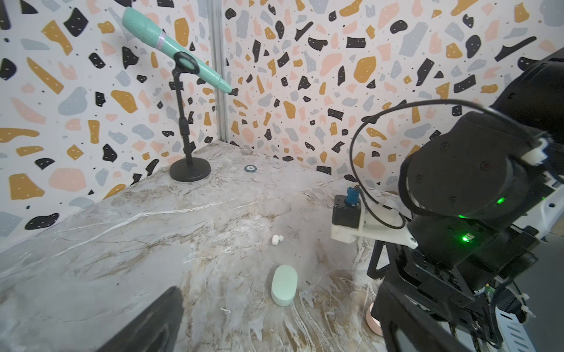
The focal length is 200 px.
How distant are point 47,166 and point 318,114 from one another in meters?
0.687

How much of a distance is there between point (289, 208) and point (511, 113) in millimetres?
400

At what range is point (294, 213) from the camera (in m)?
0.496

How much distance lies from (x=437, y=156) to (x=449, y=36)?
1.739ft

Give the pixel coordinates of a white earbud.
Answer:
[277,239]

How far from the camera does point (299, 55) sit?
616 millimetres

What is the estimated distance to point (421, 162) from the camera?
0.517 ft

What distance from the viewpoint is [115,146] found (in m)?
0.493

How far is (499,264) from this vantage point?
0.310 meters

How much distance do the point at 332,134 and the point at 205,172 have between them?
436mm

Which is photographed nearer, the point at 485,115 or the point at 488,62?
the point at 485,115

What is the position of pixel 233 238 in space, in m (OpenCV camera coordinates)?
(-0.096, 0.105, 0.419)

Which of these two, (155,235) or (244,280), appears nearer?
(244,280)

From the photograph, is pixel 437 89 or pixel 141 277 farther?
pixel 437 89

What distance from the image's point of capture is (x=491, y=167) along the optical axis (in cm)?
12.7

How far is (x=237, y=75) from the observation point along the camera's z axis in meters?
0.719

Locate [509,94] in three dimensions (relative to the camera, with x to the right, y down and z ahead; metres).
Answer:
(0.201, -0.075, 0.171)

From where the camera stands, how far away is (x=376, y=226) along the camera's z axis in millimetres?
236
